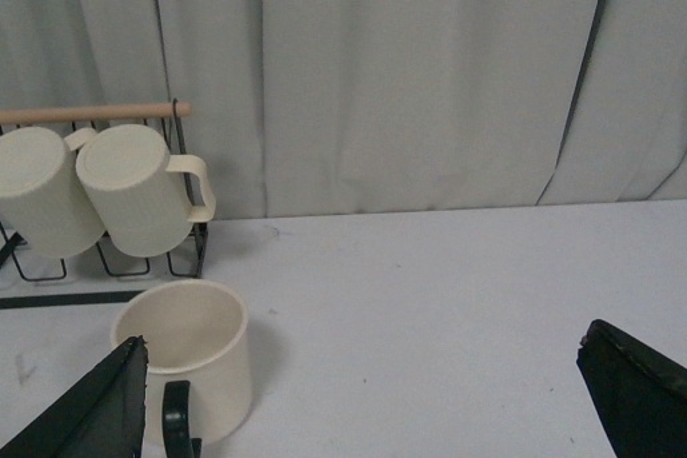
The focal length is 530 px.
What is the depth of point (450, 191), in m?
0.640
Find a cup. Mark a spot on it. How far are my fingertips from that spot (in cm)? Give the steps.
Where the fingertips would meet: at (341, 339), depth ≈ 10.0 cm
Cup: at (190, 321), depth ≈ 42.5 cm
Ahead = object depth - fingertip depth = 42.5 - 10.0 = 32.5 cm
Right of the fingertips ≈ -9.5 cm
Down from the fingertips ≈ 5.8 cm
Distance = sqrt(ahead^2 + right^2 + down^2) = sqrt(32.5^2 + (-9.5)^2 + 5.8^2) = 34.4 cm
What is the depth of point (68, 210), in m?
0.451
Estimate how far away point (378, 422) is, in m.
0.394
